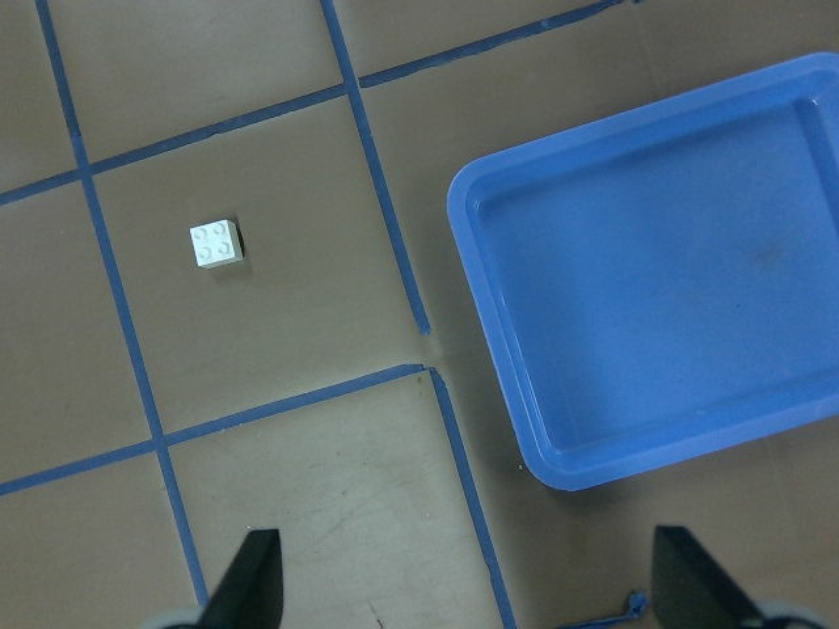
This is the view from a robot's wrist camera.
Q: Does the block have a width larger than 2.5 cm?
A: yes
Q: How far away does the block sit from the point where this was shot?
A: 49.5 cm
